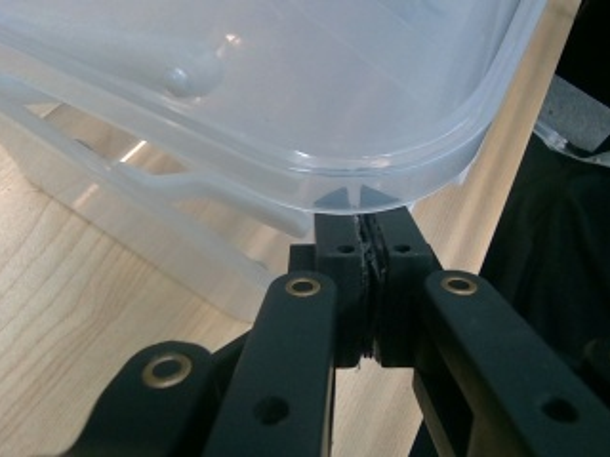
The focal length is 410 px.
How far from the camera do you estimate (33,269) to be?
209mm

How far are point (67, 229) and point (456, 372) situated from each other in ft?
0.71

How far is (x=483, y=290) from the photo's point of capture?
0.07 meters

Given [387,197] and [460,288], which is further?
[387,197]

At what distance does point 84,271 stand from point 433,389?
19.5 cm

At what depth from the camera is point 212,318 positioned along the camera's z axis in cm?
22.4

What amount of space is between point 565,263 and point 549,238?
29 millimetres

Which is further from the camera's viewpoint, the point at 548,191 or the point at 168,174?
the point at 548,191

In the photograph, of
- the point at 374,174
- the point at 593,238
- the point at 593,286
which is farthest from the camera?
the point at 593,238

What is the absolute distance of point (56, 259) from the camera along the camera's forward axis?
213 mm

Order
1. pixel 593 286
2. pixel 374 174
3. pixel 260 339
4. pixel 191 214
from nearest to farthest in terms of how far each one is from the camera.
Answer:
pixel 260 339, pixel 374 174, pixel 191 214, pixel 593 286

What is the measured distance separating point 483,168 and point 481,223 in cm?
4.8

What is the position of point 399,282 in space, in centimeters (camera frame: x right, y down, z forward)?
(1.9, 1.1, 8.4)

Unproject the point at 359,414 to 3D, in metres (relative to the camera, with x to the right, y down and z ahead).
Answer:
(0.030, 0.103, 0.228)

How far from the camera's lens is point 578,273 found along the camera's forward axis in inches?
11.48

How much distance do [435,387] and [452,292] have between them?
0.73 inches

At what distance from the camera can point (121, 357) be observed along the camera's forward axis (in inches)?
8.11

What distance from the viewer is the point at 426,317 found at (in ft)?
0.24

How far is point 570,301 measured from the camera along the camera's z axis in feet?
0.93

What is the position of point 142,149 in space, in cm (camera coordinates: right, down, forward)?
(-9.5, -4.6, 24.4)

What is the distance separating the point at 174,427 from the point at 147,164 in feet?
0.71

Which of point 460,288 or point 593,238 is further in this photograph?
point 593,238

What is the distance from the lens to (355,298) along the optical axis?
8.6 cm
